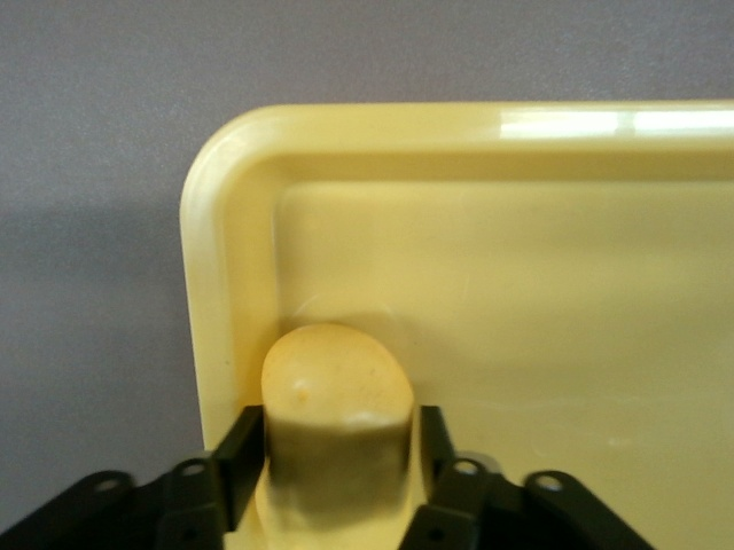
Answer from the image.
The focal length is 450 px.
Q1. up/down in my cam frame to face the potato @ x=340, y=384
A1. up

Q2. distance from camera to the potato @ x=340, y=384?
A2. roughly 15.2 centimetres

